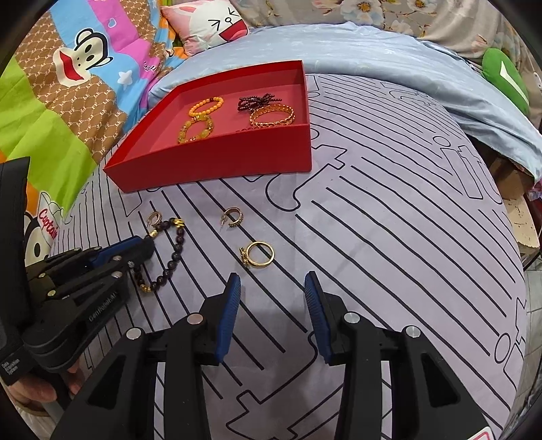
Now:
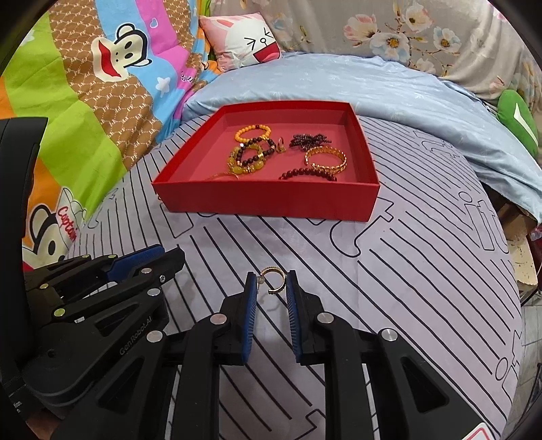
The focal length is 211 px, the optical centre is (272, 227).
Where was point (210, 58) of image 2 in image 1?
[176, 44]
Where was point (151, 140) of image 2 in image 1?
[118, 132]
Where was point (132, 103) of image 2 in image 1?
[96, 101]
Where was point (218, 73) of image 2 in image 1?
[184, 58]
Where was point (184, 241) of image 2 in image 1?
[133, 218]
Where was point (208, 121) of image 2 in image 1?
[162, 102]
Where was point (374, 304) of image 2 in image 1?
[315, 264]
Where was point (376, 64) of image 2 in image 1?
[348, 29]
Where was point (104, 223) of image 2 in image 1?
[76, 216]
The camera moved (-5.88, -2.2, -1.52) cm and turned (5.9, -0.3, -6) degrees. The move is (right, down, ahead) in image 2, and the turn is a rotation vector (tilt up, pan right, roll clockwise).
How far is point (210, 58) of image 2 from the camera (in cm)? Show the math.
Match in image 1: (176, 44)
Lens distortion: too large to triangulate
Depth ≈ 71.1 cm
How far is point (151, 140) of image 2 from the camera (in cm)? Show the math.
Match in image 1: (118, 132)
Lens distortion: too large to triangulate
Depth ≈ 40.3 cm
